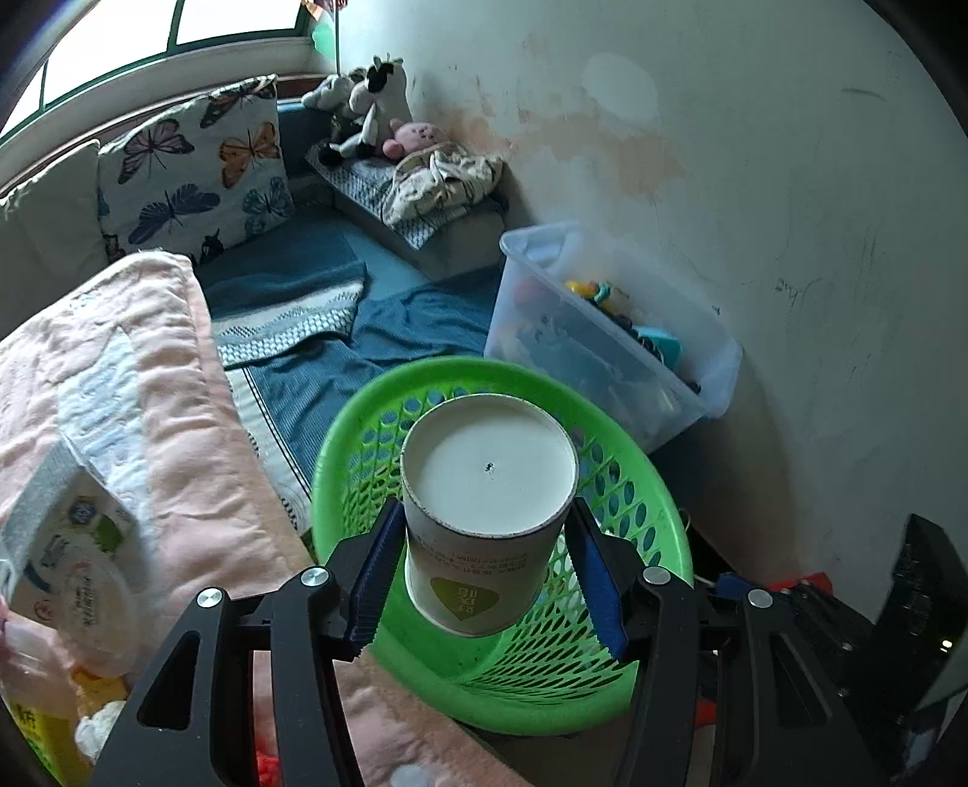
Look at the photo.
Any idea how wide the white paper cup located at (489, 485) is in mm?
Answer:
I'd say 46 mm.
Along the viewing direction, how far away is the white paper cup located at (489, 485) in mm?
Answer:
I'd say 100 mm.
